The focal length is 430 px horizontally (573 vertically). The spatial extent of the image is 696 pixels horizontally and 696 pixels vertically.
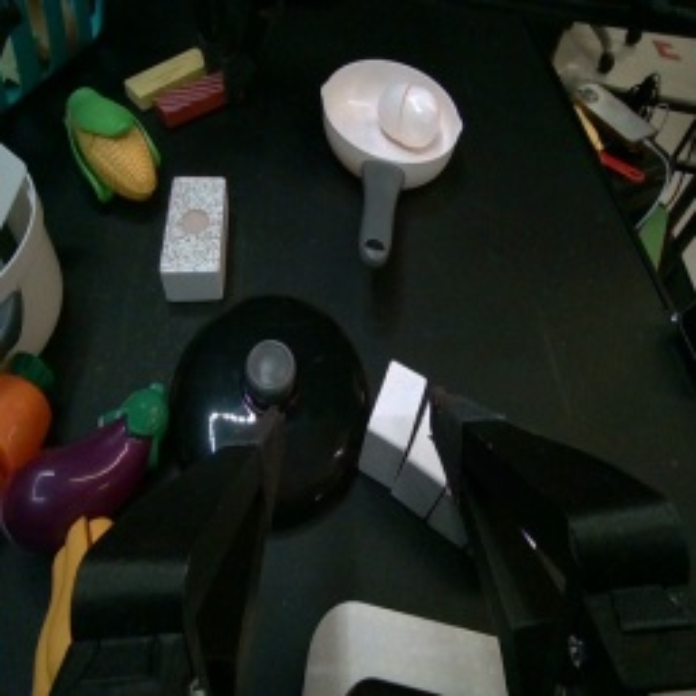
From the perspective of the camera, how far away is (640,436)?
269 millimetres

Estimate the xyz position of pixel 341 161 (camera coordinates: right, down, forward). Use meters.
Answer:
(-0.006, -0.117, 0.349)

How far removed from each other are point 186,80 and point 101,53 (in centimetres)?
9.4

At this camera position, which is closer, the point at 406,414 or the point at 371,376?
the point at 406,414

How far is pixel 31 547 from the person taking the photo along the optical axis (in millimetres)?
180

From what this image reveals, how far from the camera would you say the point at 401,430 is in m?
0.205

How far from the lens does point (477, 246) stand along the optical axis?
0.334 meters

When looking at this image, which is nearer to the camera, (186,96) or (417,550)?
(417,550)

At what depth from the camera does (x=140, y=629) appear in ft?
0.225

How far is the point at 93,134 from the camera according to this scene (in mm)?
287

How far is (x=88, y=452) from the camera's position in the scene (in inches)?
7.47

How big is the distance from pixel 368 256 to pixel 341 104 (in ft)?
0.533

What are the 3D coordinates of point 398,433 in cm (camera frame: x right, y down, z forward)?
(2.4, 2.9, 20.4)

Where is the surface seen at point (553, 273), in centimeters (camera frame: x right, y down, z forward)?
(15.9, -4.6, 33.0)

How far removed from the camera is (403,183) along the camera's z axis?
330mm

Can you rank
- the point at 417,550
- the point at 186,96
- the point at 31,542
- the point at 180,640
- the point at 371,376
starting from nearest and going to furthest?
the point at 180,640, the point at 31,542, the point at 417,550, the point at 371,376, the point at 186,96

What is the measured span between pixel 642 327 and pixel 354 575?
0.844ft

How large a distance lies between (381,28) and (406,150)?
18.0 cm

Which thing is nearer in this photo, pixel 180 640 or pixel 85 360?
pixel 180 640

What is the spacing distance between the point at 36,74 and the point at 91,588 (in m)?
0.408

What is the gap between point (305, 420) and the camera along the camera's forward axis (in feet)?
0.741

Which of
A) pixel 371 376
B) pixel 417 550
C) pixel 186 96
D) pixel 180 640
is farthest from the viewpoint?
pixel 186 96

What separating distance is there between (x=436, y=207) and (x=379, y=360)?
131 millimetres
